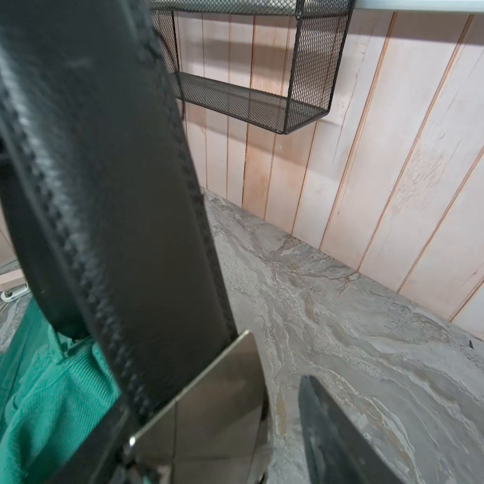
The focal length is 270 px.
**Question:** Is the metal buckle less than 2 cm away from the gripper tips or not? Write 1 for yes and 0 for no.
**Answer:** 0

